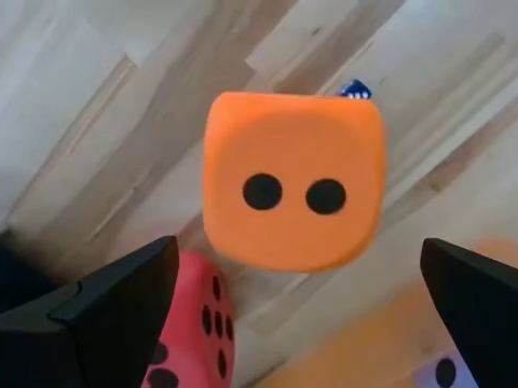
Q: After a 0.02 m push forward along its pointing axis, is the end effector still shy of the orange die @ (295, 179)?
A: yes
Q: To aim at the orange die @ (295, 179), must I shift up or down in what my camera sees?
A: As shown by the wrist cam, the gripper reaches the orange die @ (295, 179) in aim by moving up.
